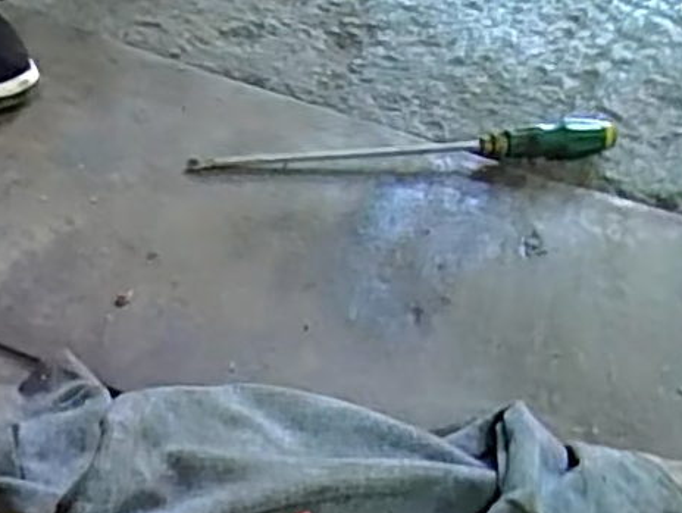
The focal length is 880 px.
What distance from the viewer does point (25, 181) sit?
717 millimetres

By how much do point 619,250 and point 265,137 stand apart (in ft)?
1.05

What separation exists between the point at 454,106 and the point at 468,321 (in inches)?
10.89

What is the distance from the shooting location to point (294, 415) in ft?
1.80

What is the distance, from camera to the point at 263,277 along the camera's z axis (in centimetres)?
66.0

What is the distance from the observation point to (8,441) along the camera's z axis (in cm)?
52.1

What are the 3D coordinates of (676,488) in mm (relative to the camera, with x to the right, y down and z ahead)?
(192, 133, 503)

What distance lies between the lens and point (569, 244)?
0.72 m

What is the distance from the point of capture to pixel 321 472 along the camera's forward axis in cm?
45.0

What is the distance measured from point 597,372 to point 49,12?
659mm

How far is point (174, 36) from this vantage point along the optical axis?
90.1 cm

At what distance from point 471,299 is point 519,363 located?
64 mm

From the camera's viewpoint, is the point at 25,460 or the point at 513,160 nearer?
the point at 25,460

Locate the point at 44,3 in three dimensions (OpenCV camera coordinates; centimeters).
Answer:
(-31.5, -26.9, 92.6)

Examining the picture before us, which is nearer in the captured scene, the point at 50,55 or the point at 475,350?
the point at 475,350

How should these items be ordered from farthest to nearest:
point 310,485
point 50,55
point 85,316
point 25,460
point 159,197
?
point 50,55, point 159,197, point 85,316, point 25,460, point 310,485

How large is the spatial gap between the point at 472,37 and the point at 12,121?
1.547 feet

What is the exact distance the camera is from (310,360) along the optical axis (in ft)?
2.04

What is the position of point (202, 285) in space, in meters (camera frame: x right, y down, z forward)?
(-0.104, 0.022, 0.655)

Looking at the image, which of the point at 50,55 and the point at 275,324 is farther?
the point at 50,55

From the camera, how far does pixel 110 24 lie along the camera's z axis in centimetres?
91.5

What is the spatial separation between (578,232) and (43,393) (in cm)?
43.8

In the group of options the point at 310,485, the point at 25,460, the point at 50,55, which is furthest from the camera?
the point at 50,55
